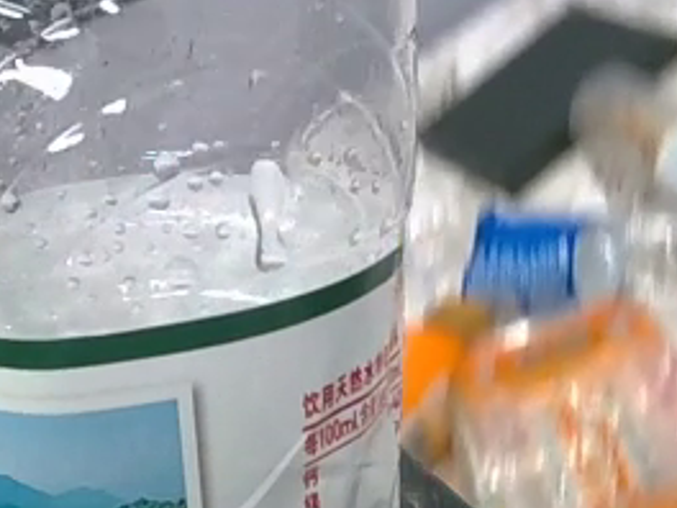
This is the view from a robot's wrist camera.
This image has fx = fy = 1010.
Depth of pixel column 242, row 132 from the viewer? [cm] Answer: 8.2 centimeters.
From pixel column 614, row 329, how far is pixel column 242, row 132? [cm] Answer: 45.5 centimeters.
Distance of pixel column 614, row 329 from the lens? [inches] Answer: 20.1 inches.
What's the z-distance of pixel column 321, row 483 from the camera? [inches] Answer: 3.4 inches.
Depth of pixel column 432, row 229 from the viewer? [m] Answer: 0.703 meters.
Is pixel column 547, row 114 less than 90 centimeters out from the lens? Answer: Yep.
